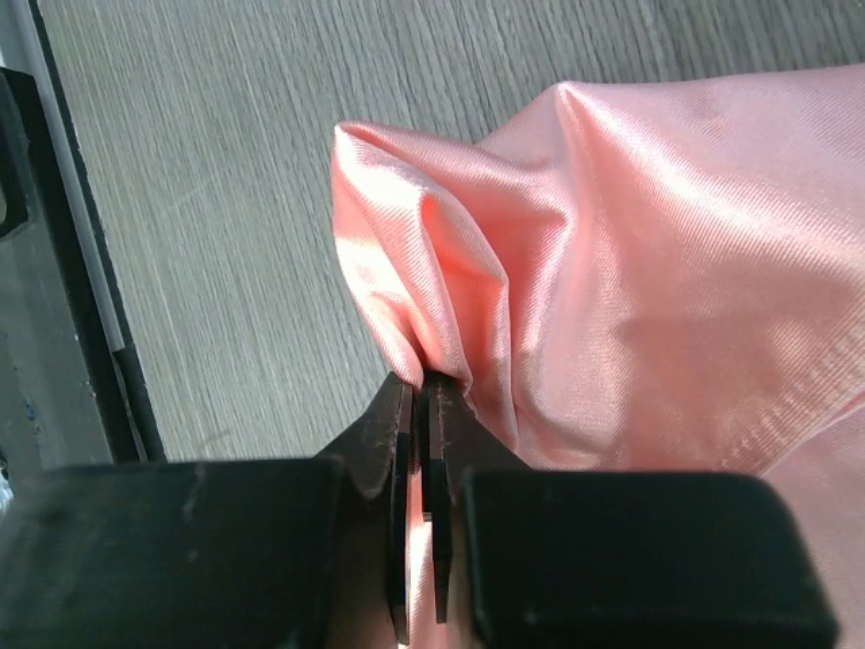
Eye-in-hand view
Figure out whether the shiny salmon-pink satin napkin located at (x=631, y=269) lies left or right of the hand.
right
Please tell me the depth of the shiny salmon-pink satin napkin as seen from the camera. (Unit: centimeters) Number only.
11.9
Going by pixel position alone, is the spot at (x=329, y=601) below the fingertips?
yes
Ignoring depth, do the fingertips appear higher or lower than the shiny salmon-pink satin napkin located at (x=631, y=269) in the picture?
lower
